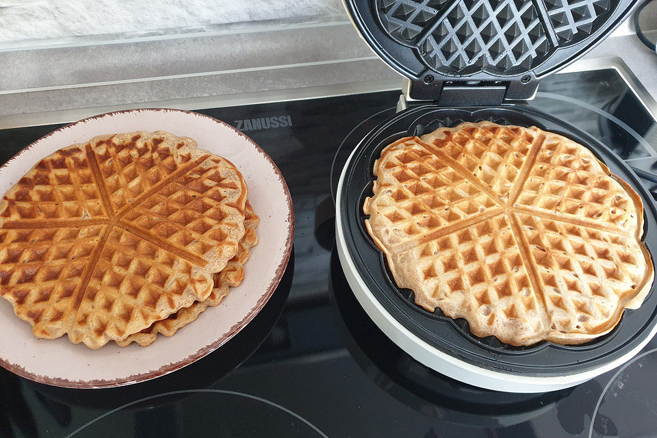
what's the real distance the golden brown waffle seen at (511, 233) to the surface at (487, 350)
~8.3 centimeters.
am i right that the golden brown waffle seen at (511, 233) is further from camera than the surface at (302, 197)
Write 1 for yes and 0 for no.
0
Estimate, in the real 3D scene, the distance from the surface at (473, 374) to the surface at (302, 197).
~19.1 centimeters.
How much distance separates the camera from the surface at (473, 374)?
~36.8 centimeters.
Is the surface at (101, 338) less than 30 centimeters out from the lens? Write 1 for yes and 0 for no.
0
